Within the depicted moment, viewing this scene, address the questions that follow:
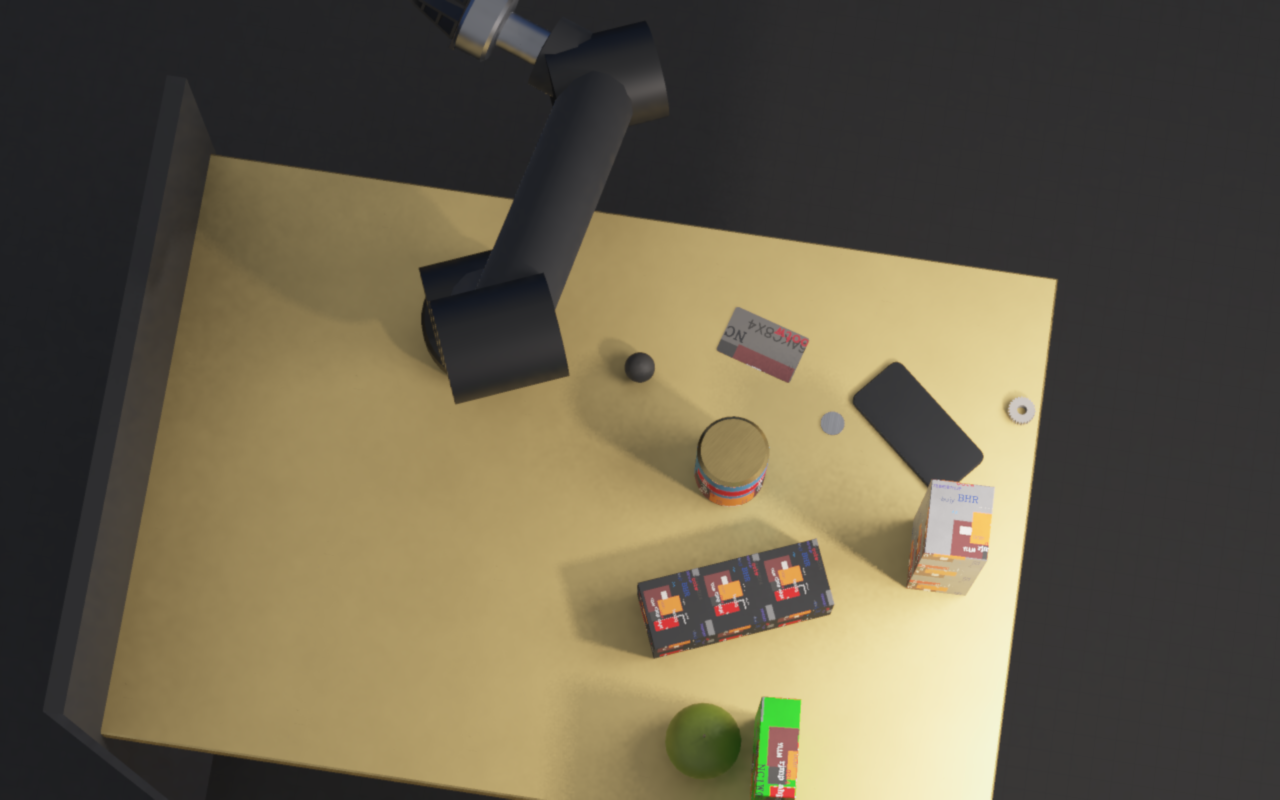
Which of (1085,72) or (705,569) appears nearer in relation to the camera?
(705,569)

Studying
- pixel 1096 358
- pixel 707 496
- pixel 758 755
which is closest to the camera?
pixel 758 755

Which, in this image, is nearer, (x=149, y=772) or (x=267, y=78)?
(x=149, y=772)

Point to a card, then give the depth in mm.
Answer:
[762, 344], 3421 mm

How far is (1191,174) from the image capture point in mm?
4347

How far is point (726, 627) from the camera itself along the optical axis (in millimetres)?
3285

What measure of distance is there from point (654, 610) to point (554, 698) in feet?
0.481

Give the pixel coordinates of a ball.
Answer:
(639,367)

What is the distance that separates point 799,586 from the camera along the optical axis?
3295mm

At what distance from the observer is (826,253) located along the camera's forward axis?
3446mm

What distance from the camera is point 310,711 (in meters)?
3.329

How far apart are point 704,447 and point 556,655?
27.1cm

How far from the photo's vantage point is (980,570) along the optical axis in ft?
10.553

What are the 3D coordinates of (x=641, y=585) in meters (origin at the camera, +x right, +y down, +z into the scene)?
(0.002, 0.189, 3.294)

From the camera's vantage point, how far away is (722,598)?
329.2cm

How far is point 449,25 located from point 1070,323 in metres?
1.213

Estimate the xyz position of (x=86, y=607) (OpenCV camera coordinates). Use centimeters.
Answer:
(-53.9, 20.2, 314.3)

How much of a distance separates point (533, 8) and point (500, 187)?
0.846 ft

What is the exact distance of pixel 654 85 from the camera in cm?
334.2
